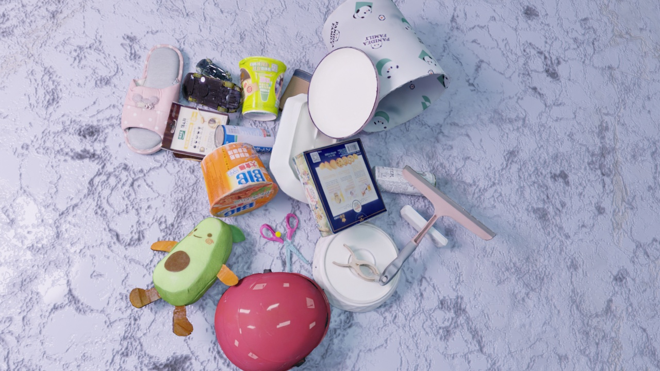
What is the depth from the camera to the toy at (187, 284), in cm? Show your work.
Edge pixels: (241, 230), (173, 331)
True size parallel to the image plane ≈ 24.8 cm
Apparent size = √((241 − 173)² + (331 − 230)²) = 122 px
Focal length ≈ 470 px
Depth = focal length × true size ÷ apparent size = 470 × 24.8 ÷ 122 = 95.5 cm
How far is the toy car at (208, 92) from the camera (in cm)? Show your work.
Edge pixels: (182, 85), (241, 101)
True size parallel to the image plane ≈ 13.7 cm
Apparent size = √((241 − 182)² + (101 − 85)²) = 61 px
Depth = focal length × true size ÷ apparent size = 470 × 13.7 ÷ 61 = 105.6 cm
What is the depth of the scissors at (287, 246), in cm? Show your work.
Edge pixels: (287, 213), (308, 264)
True size parallel to the image plane ≈ 12.2 cm
Apparent size = √((308 − 287)² + (264 − 213)²) = 55 px
Depth = focal length × true size ÷ apparent size = 470 × 12.2 ÷ 55 = 104.3 cm
